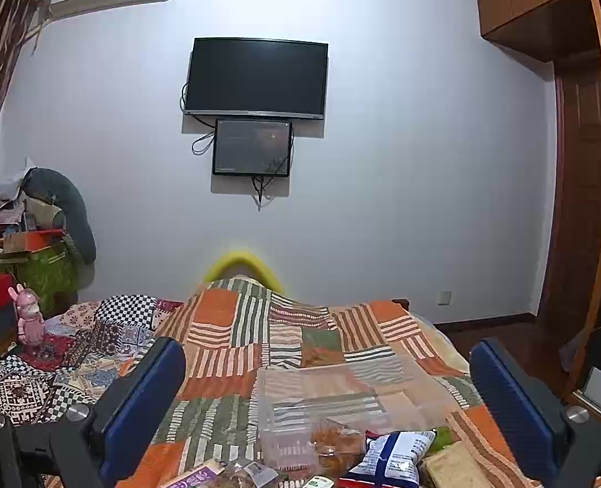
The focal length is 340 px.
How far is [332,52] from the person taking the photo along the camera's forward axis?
1685 mm

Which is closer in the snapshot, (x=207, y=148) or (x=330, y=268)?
(x=207, y=148)

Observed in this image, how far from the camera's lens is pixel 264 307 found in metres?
1.05

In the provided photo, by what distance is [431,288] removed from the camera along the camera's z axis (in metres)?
2.02

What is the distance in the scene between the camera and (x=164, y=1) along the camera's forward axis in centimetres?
150.7

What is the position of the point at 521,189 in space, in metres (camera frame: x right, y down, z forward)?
(1.502, -0.377, 1.976)

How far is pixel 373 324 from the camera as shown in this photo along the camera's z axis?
951 millimetres

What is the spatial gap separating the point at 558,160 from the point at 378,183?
1404mm

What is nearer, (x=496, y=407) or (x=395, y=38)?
(x=496, y=407)

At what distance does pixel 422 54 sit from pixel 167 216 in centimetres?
173.1

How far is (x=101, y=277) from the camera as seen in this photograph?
173.7cm

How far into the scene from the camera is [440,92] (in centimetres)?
179.5

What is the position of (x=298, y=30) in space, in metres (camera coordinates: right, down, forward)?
(-0.035, -1.181, 1.639)

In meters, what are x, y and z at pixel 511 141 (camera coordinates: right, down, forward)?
(1.401, -0.689, 1.906)

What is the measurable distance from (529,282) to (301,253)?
171.8cm

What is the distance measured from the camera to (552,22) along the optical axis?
1.26 meters

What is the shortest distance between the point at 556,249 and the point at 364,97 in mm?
1679

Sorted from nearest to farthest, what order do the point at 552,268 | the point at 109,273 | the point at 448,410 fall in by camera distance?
the point at 448,410
the point at 109,273
the point at 552,268

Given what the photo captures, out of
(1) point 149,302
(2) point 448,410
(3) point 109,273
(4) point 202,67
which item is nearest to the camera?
(2) point 448,410

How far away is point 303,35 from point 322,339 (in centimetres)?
159.6

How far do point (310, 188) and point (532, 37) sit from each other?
1773 millimetres

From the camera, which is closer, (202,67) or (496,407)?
(496,407)

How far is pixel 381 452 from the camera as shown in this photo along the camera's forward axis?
312 millimetres
